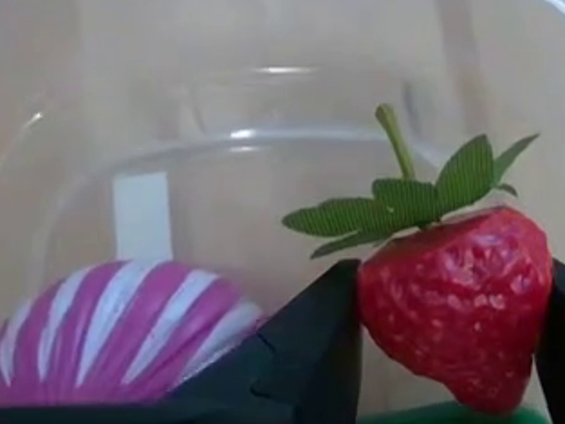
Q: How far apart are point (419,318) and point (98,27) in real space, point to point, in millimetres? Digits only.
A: 109
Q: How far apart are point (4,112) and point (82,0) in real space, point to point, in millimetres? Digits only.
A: 32
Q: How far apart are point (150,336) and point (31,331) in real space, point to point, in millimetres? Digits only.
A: 21
